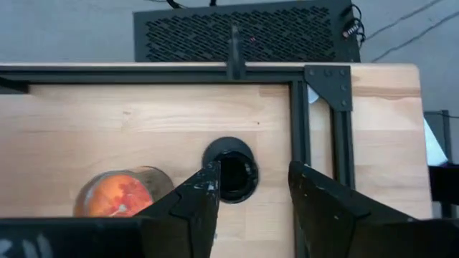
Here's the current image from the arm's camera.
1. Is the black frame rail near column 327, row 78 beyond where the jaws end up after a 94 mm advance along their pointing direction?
Yes
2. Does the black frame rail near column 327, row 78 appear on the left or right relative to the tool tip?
Right
